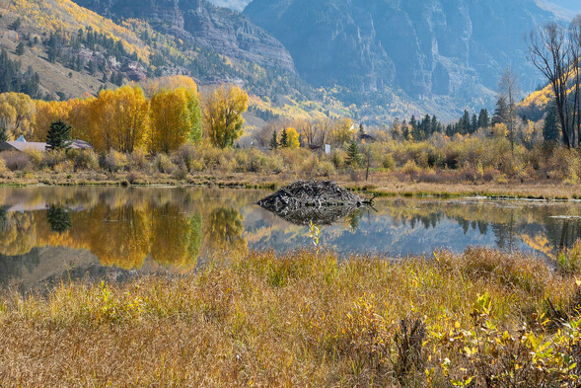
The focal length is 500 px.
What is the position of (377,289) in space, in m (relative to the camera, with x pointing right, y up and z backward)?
(1.29, -1.41, -7.30)

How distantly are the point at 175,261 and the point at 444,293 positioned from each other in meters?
7.48

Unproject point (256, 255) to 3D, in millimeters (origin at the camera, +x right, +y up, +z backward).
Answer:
(-678, -1265, -10353)

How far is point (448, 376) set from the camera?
12.1ft

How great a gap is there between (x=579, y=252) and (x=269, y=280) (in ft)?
23.1

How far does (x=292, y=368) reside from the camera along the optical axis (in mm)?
4313

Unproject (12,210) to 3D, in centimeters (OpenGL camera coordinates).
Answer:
(-1351, -81, -2495)

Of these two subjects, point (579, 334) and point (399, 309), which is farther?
point (399, 309)

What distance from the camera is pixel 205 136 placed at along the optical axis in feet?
235

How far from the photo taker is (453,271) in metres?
8.63

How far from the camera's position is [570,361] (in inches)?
130

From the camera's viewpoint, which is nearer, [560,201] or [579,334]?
[579,334]

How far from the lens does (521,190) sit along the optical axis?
3588 cm

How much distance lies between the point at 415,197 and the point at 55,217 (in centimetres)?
2341

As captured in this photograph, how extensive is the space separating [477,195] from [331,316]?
106ft

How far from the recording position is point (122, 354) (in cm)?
446

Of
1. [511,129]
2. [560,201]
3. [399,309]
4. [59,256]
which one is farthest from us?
[511,129]

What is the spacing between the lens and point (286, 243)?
1591 centimetres

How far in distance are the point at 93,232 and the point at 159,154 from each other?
1623 inches

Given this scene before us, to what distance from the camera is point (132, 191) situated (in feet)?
135

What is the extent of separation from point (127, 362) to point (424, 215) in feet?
69.4

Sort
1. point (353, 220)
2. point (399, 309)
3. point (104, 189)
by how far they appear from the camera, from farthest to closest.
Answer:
point (104, 189), point (353, 220), point (399, 309)

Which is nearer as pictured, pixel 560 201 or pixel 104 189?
pixel 560 201
